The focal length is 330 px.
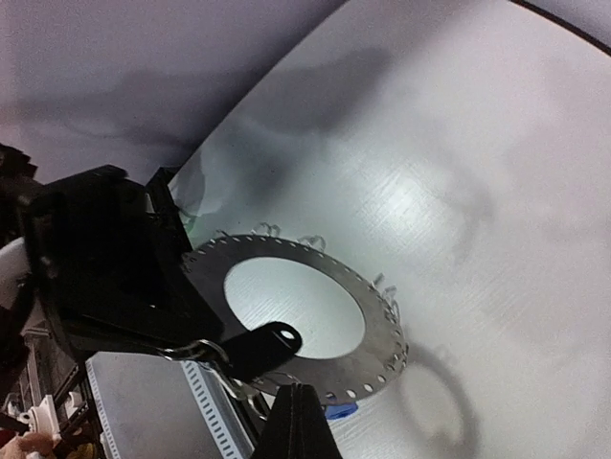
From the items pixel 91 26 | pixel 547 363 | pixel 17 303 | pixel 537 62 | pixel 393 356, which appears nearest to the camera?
pixel 17 303

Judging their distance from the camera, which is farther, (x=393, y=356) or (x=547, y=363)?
(x=547, y=363)

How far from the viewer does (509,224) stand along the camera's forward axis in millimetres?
321

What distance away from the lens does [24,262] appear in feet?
0.385

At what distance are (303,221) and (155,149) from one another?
416 millimetres

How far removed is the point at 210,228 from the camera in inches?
21.94

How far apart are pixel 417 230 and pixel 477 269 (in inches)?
3.42

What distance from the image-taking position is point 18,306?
107 mm

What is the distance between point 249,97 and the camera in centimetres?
60.8

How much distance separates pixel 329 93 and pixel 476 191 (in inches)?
11.21

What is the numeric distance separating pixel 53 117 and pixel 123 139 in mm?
162

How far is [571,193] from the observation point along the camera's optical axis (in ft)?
0.947

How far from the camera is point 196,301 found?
0.469 feet

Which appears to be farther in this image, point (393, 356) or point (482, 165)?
point (482, 165)

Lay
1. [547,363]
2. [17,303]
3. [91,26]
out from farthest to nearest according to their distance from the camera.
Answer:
[91,26] → [547,363] → [17,303]

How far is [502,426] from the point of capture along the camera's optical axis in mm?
262

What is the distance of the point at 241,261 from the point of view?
0.657 feet

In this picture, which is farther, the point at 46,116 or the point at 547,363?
the point at 46,116

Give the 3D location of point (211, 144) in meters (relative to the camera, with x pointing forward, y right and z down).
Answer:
(0.626, -0.189, -0.171)

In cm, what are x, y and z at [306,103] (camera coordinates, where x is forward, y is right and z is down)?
(52.5, 0.3, -21.2)

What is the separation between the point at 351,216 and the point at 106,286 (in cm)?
34.1

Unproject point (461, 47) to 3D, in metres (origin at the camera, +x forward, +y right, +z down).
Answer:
(0.406, 0.236, -0.274)

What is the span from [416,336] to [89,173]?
0.344 metres
